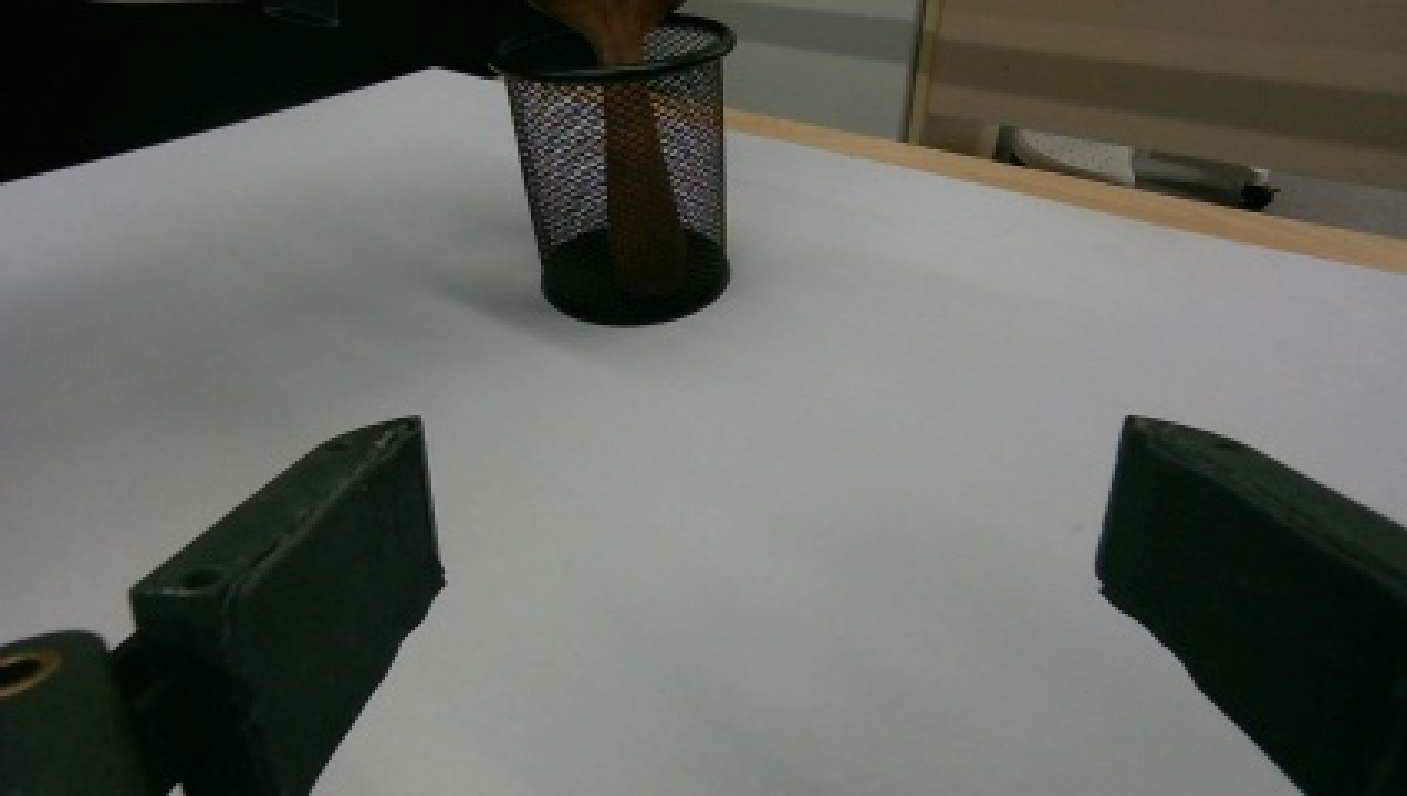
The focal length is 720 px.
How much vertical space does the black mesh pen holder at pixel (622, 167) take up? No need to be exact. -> approx. 0.10 m
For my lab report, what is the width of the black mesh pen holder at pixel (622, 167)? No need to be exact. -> approx. 0.08 m
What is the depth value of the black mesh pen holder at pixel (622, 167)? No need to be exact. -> approx. 0.26 m
